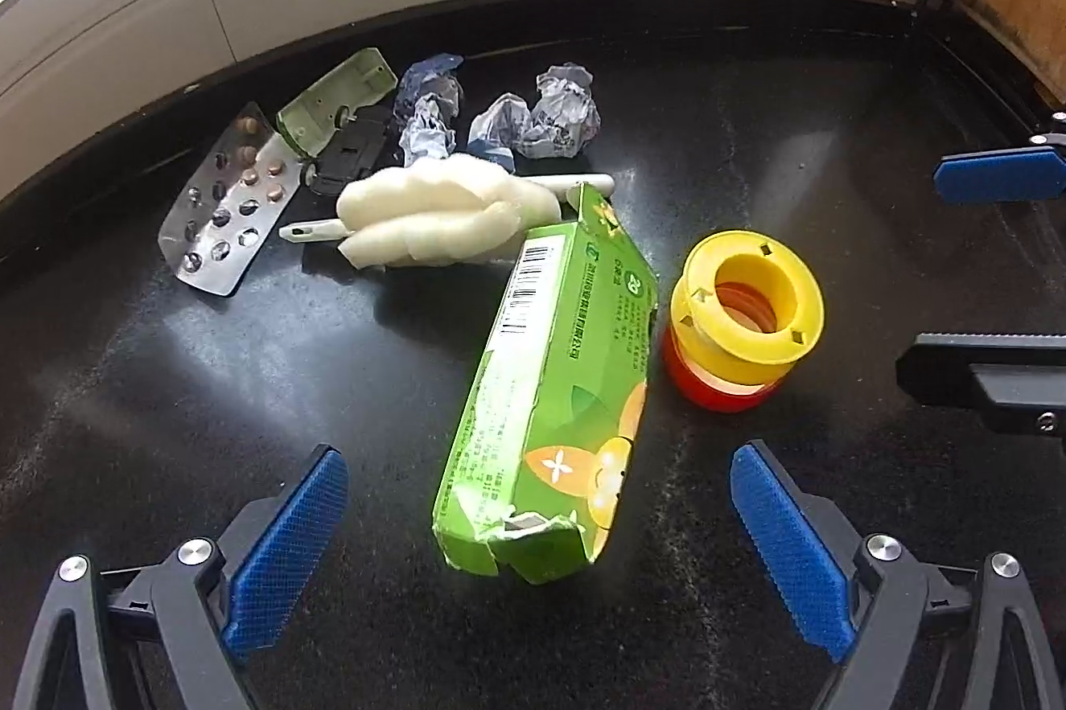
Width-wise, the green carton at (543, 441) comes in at 1.9 inches.
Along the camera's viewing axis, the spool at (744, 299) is 7.1 inches out.
